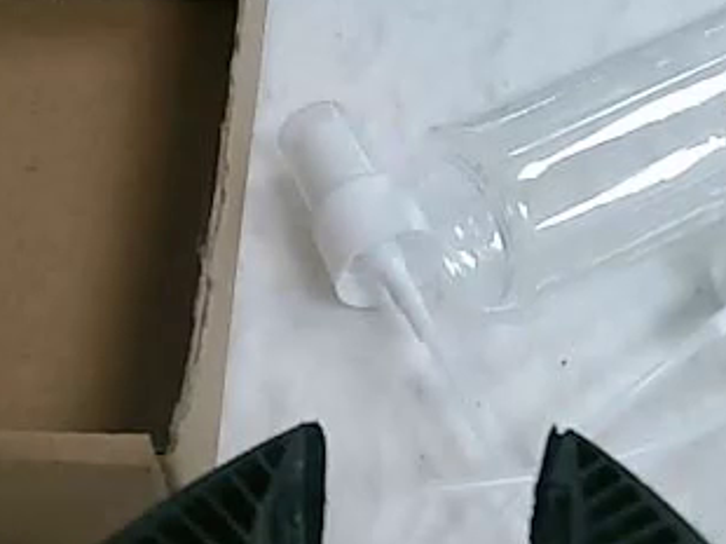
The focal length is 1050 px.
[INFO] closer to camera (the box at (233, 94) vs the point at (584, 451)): the point at (584, 451)
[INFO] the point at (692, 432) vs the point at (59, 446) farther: the point at (692, 432)
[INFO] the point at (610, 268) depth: 0.230 m
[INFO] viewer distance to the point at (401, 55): 0.267 m
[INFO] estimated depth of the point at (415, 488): 0.201 m
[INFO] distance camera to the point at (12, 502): 0.157 m
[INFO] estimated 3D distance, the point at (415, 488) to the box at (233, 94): 0.082 m
